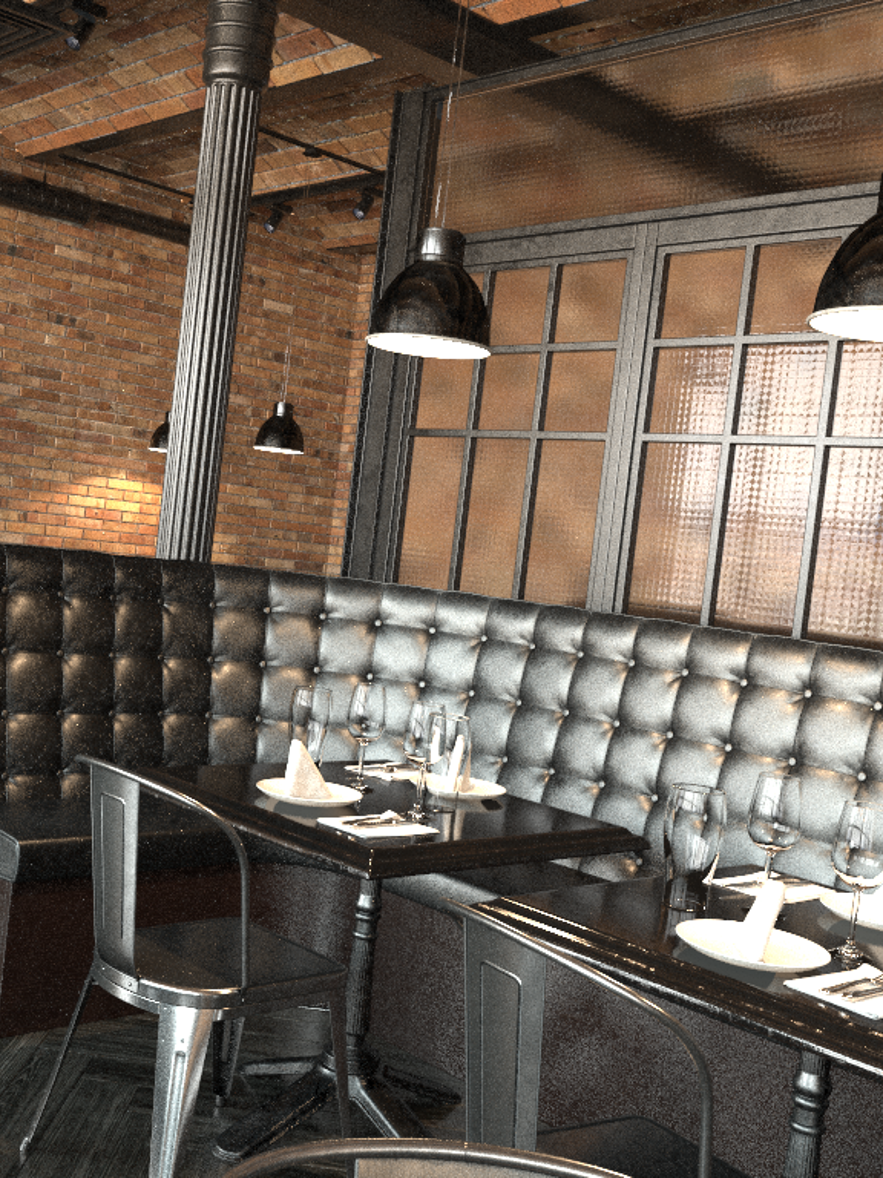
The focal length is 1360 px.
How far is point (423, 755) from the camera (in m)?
2.845
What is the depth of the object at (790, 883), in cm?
258.6
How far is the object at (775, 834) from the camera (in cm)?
238.8
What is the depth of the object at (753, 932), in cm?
211.2
